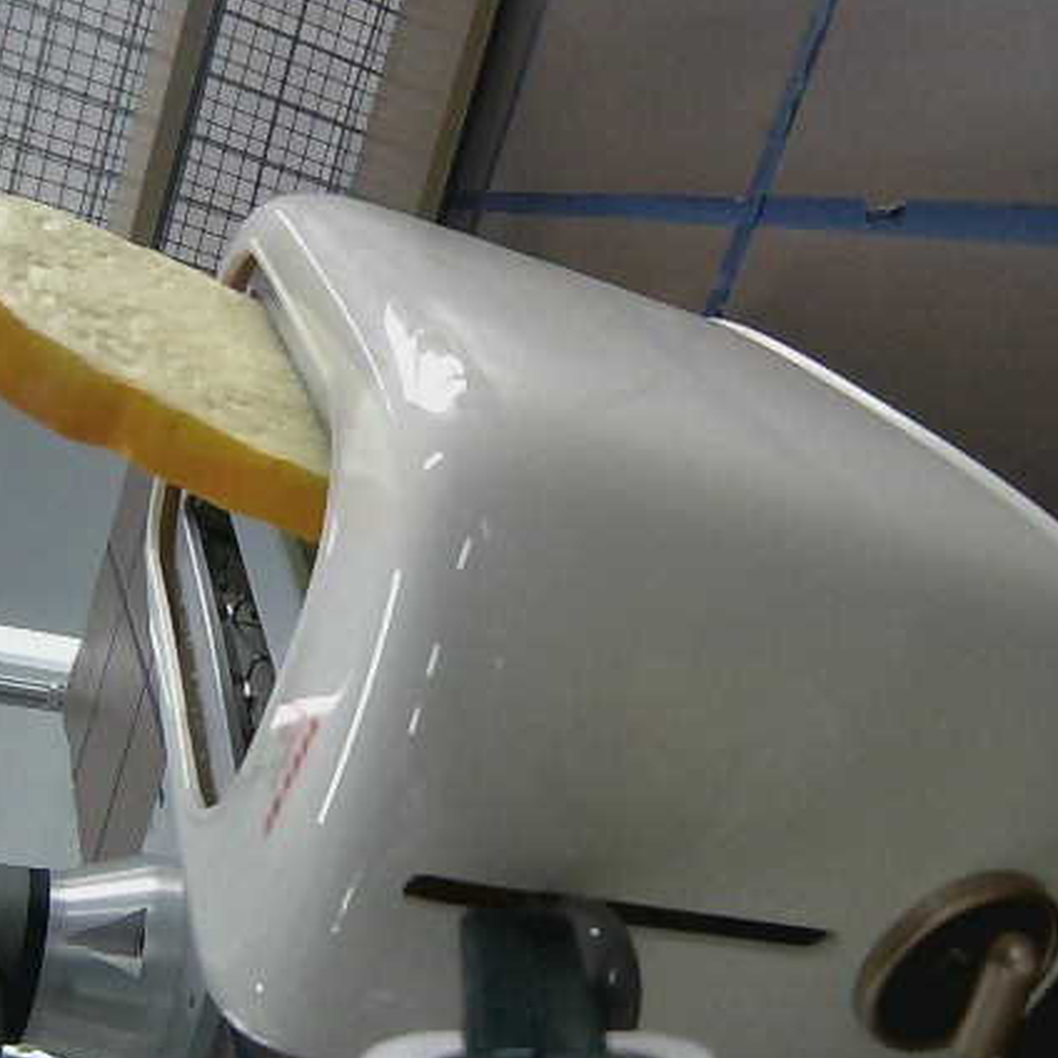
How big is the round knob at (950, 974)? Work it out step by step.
Actual size ≈ 3.7 cm
Opposite edges: (910, 1050), (1006, 872)
Size in pixels = √((1006 − 910)² + (1050 − 872)²) = 202 px
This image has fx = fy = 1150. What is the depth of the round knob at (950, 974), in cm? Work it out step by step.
Distance = focal length × actual size ÷ size in pixels = 1150 × 3.7 ÷ 202 = 21.1 cm
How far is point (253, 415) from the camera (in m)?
0.210
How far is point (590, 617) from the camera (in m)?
0.167
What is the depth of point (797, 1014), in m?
0.199
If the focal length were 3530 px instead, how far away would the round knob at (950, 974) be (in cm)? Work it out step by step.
Distance = focal length × actual size ÷ size in pixels = 3530 × 3.7 ÷ 202 = 64.7 cm
